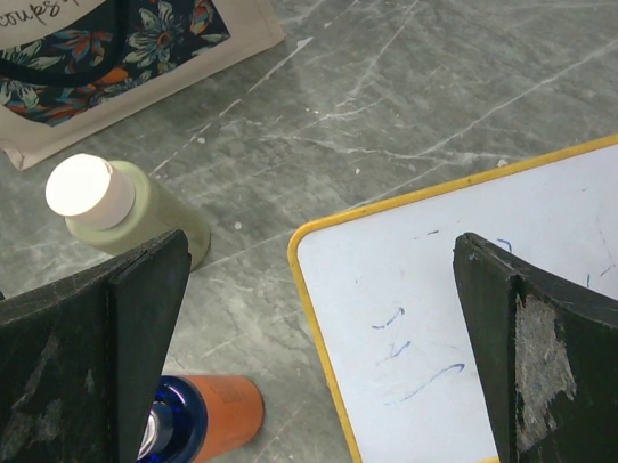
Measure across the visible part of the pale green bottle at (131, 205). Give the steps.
True span ≈ 6.5 cm
Opposite edges: (108, 253), (147, 175)
Span in the image = √((147 − 108)² + (253 − 175)²) = 87 px
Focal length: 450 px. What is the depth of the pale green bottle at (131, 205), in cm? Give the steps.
Depth = focal length × true span ÷ span in the image = 450 × 6.5 ÷ 87 = 33.6 cm
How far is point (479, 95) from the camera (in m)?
0.47
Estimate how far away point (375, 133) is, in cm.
46.7
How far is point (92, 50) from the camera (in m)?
0.42
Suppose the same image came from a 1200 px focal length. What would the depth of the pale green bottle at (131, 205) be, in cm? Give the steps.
Depth = focal length × true span ÷ span in the image = 1200 × 6.5 ÷ 87 = 89.7 cm
